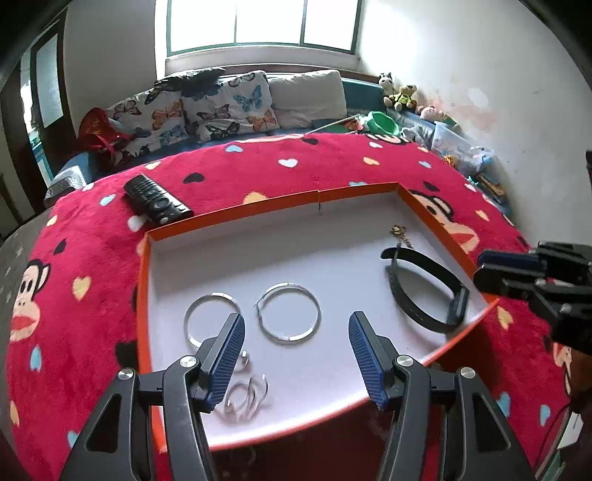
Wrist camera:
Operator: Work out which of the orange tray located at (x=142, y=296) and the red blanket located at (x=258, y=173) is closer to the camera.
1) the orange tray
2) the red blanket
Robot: 1
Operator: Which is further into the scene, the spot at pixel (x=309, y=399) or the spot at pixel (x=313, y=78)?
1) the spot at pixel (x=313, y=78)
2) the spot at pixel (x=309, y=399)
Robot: 1
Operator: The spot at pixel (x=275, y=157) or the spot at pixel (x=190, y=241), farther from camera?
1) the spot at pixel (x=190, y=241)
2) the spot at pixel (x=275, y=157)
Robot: 2
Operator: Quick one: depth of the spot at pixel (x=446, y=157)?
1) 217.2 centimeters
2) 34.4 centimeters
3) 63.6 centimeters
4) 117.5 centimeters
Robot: 4
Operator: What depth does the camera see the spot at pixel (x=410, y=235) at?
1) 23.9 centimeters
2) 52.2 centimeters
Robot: 1
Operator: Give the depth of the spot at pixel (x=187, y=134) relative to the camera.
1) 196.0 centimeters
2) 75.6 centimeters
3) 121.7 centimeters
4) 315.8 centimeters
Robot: 3
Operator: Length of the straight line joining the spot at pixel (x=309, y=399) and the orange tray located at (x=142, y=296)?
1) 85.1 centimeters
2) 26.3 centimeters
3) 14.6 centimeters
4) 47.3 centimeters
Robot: 3
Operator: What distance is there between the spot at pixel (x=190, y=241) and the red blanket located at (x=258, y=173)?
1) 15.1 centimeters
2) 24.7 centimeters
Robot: 1
